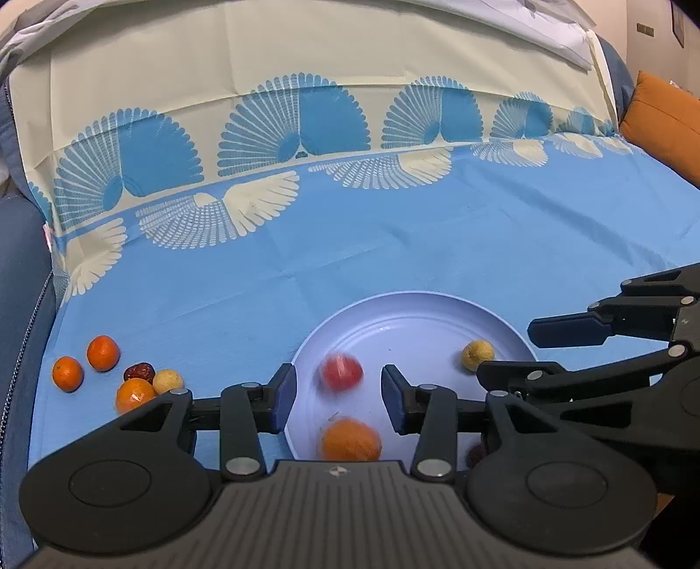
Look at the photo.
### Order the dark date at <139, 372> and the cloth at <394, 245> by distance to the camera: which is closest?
the dark date

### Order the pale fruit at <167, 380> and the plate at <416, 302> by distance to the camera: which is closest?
the pale fruit

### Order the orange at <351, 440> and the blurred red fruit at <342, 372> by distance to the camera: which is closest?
the orange

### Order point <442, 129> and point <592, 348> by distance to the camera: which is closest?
point <592, 348>

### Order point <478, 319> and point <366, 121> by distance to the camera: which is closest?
point <478, 319>

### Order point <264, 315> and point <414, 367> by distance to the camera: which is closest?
point <414, 367>

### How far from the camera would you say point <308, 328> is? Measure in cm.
30.7 cm

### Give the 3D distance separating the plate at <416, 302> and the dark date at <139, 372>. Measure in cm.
26.6 cm

